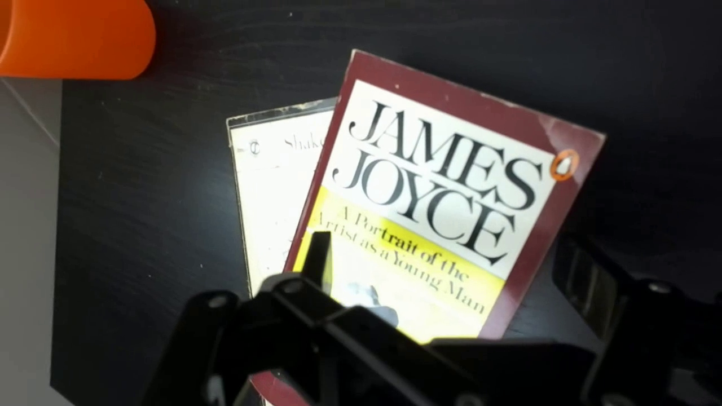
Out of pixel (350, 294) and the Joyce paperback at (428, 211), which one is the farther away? Pixel (350, 294).
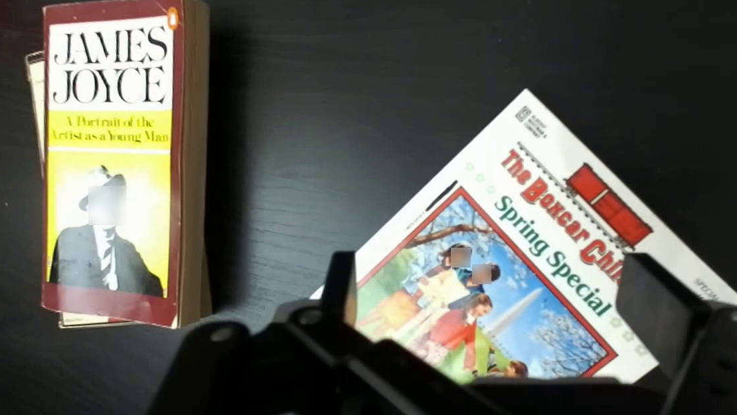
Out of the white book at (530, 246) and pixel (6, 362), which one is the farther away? Pixel (6, 362).
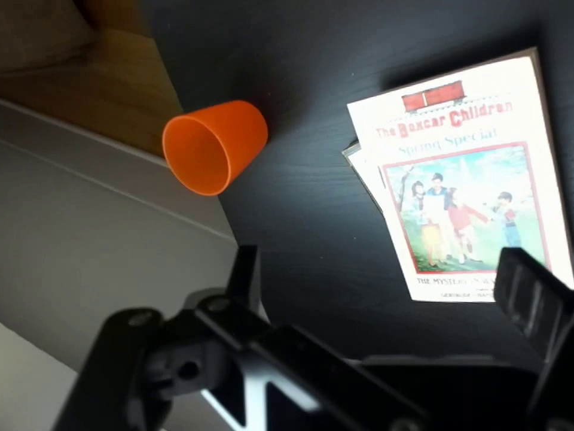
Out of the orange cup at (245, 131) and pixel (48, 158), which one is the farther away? Pixel (48, 158).
